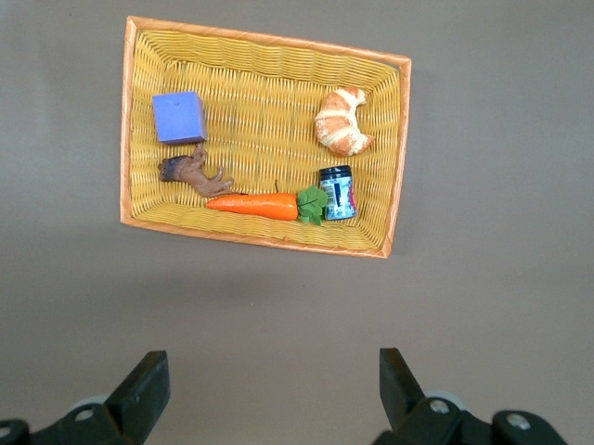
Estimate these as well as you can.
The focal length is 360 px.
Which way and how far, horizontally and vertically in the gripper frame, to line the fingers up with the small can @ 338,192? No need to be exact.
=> right by 7 cm, then up by 6 cm
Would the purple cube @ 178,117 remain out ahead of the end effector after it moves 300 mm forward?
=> yes
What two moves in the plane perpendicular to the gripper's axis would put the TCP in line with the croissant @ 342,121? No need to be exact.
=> right by 8 cm, then up by 17 cm
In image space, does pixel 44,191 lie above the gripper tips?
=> yes
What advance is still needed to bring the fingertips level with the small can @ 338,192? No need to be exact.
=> 37 cm
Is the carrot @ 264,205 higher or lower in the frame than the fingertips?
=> higher
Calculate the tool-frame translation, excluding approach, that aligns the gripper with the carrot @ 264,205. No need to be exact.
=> left by 4 cm, then up by 4 cm
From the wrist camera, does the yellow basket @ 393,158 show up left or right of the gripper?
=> right
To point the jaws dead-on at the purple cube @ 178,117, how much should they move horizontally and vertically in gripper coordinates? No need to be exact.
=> left by 15 cm, then up by 17 cm
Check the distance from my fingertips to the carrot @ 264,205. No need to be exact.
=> 39 cm
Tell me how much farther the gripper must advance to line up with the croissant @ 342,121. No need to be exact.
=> 38 cm
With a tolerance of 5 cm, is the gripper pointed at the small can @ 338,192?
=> no
